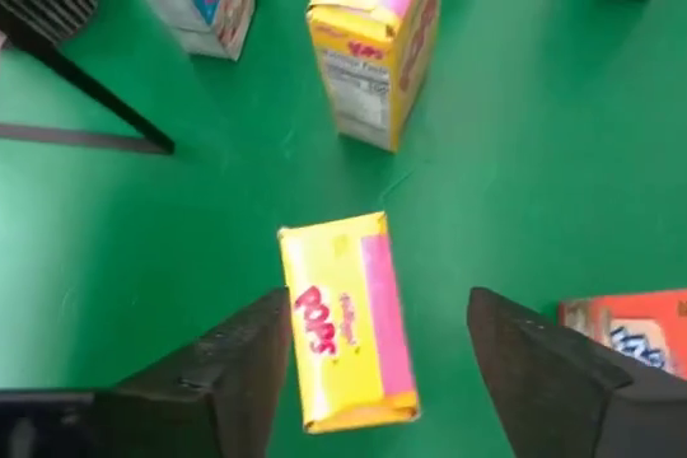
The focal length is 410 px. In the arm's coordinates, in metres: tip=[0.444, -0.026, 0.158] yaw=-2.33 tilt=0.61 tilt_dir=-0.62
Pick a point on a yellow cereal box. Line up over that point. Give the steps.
Yellow cereal box: at (355, 373)
Spot straight below the gripper: (382, 312)
Offset right in the image ≈ -0.009 m
Offset up in the image ≈ -0.020 m
Image right, in the arm's axes = (cos(yaw), sin(yaw)) = (cos(-2.33), sin(-2.33)) = (-0.688, -0.725)
Image up, in the arm's axes = (-sin(yaw), cos(yaw)) = (0.725, -0.688)
Move = offset right × image right + offset up × image up = -0.009 × (-0.688, -0.725) + (-0.020) × (0.725, -0.688) = (-0.008, 0.020) m
Target = tip + move = (0.444, -0.026) + (-0.008, 0.020) = (0.436, -0.006) m
Length of the move = √((-0.008)² + 0.020²) = 0.022 m
Lined up before moving (within 0.02 m)? 0.022 ≥ 0.02, so no
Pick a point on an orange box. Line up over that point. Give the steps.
Orange box: at (677, 328)
Spot straight below the gripper: (382, 312)
Offset right in the image ≈ 0.106 m
Offset up in the image ≈ -0.006 m
Image right, in the arm's axes = (cos(yaw), sin(yaw)) = (cos(-2.33), sin(-2.33)) = (-0.688, -0.725)
Image up, in the arm's axes = (-sin(yaw), cos(yaw)) = (0.725, -0.688)
Move = offset right × image right + offset up × image up = 0.106 × (-0.688, -0.725) + (-0.006) × (0.725, -0.688) = (-0.077, -0.073) m
Target = tip + move = (0.444, -0.026) + (-0.077, -0.073) = (0.367, -0.099) m
Length of the move = √((-0.077)² + (-0.073)²) = 0.106 m
Lined up before moving (within 0.02 m)? 0.106 ≥ 0.02, so no
